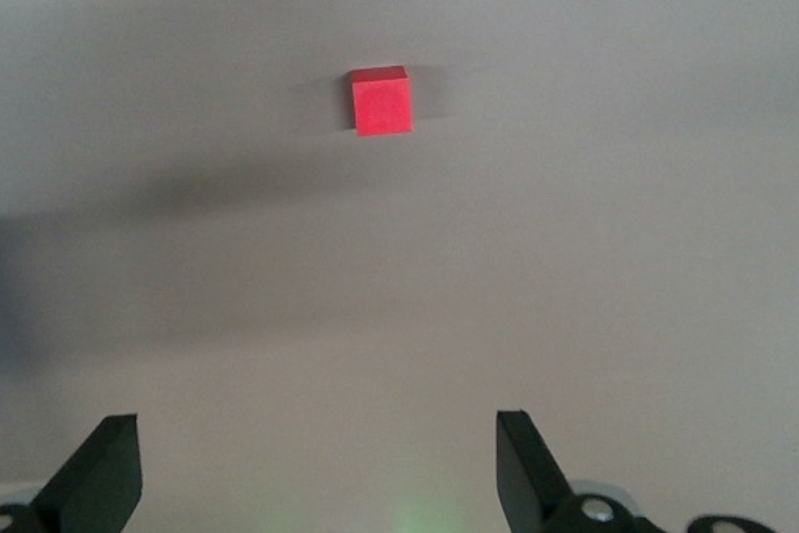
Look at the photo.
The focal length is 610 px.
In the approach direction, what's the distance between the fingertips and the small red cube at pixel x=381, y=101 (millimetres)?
Around 227 mm.
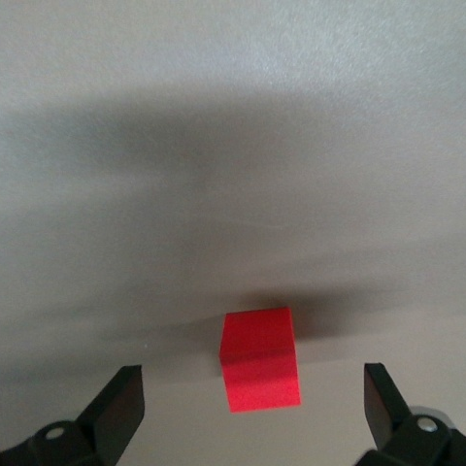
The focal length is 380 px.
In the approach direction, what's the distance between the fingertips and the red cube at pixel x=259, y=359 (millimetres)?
Around 9 mm.
